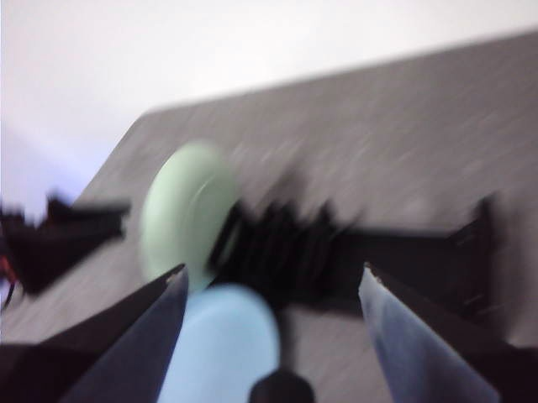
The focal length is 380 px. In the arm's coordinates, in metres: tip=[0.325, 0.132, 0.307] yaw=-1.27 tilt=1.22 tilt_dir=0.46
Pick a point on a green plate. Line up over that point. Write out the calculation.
Green plate: pixel (186, 211)
Going straight down, the gripper lands: below the picture
Offset right in the picture ~ -0.164 m
Offset up in the picture ~ 0.216 m
Picture right, in the arm's axes = (cos(yaw), sin(yaw)) = (cos(-1.27), sin(-1.27)) = (0.296, -0.955)
Picture up, in the arm's axes = (-sin(yaw), cos(yaw)) = (0.955, 0.296)
Move = offset right * picture right + offset up * picture up = -0.164 * (0.296, -0.955) + 0.216 * (0.955, 0.296) = (0.158, 0.221) m
New position = tip + move = (0.325, 0.132) + (0.158, 0.221) = (0.483, 0.353) m
Distance to move = sqrt(0.158**2 + 0.221**2) = 0.272 m
Already lined up (within 0.02 m)? 0.272 >= 0.02, so no
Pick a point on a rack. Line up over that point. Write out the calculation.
Rack: pixel (336, 251)
Going straight down, the gripper lands: below the picture
Offset right in the picture ~ -0.033 m
Offset up in the picture ~ 0.221 m
Picture right, in the arm's axes = (cos(yaw), sin(yaw)) = (cos(-1.27), sin(-1.27)) = (0.296, -0.955)
Picture up, in the arm's axes = (-sin(yaw), cos(yaw)) = (0.955, 0.296)
Move = offset right * picture right + offset up * picture up = -0.033 * (0.296, -0.955) + 0.221 * (0.955, 0.296) = (0.201, 0.097) m
New position = tip + move = (0.325, 0.132) + (0.201, 0.097) = (0.526, 0.229) m
Distance to move = sqrt(0.201**2 + 0.097**2) = 0.223 m
Already lined up (within 0.02 m)? 0.223 >= 0.02, so no
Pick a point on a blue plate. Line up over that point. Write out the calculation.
Blue plate: pixel (223, 344)
Going straight down, the gripper lands: below the picture
Offset right in the picture ~ -0.199 m
Offset up in the picture ~ 0.142 m
Picture right, in the arm's axes = (cos(yaw), sin(yaw)) = (cos(-1.27), sin(-1.27)) = (0.296, -0.955)
Picture up, in the arm's axes = (-sin(yaw), cos(yaw)) = (0.955, 0.296)
Move = offset right * picture right + offset up * picture up = -0.199 * (0.296, -0.955) + 0.142 * (0.955, 0.296) = (0.077, 0.232) m
New position = tip + move = (0.325, 0.132) + (0.077, 0.232) = (0.402, 0.364) m
Distance to move = sqrt(0.077**2 + 0.232**2) = 0.244 m
Already lined up (within 0.02 m)? 0.244 >= 0.02, so no
